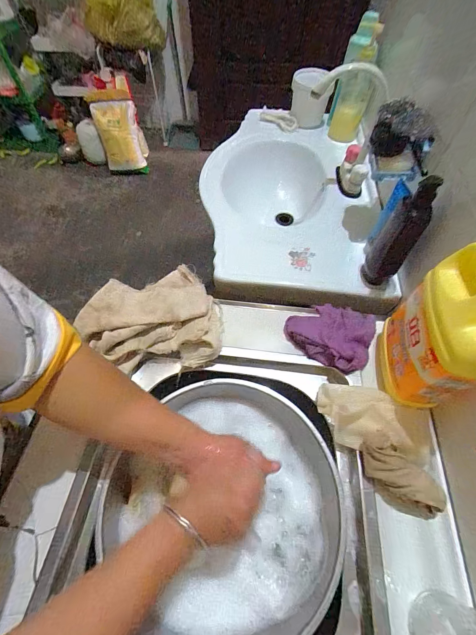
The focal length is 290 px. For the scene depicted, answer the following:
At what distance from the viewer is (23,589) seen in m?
0.32

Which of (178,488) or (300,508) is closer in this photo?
(178,488)

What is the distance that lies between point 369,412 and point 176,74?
2184 millimetres

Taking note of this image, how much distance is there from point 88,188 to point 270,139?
1.62 m

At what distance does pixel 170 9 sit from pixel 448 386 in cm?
200.8

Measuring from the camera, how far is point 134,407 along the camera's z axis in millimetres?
341

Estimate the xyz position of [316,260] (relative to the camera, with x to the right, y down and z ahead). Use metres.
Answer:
(0.171, -0.126, 0.624)

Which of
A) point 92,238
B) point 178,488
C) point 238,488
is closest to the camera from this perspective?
point 238,488

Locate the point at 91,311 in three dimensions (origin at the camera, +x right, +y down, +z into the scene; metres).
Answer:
(-0.234, -0.009, 0.454)

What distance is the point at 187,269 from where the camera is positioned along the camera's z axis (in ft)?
1.76

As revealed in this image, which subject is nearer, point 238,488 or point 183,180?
point 238,488

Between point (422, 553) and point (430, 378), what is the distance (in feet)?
0.72

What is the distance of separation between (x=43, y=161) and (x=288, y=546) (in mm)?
2668

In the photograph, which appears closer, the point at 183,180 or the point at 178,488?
the point at 178,488

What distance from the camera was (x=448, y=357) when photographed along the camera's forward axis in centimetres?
31.5

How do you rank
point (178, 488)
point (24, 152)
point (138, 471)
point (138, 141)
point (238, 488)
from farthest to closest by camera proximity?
point (24, 152) > point (138, 141) > point (138, 471) > point (178, 488) > point (238, 488)

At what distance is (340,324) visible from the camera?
0.50 meters

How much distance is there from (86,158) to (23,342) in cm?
234.3

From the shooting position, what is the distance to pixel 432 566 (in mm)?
350

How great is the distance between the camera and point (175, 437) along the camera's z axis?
0.35 m

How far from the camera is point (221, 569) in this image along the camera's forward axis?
392mm

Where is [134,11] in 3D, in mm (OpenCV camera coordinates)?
(-576, -1697, 1581)

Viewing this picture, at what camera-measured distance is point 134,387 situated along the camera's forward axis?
347 mm
